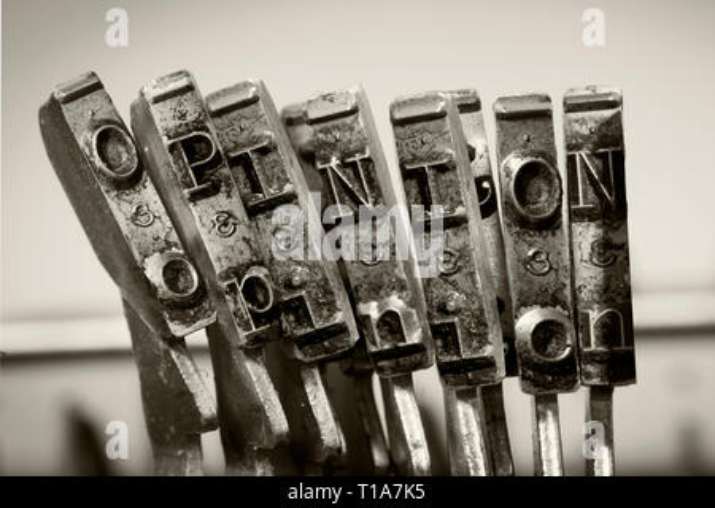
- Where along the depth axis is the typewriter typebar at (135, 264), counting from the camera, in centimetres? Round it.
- 9 centimeters
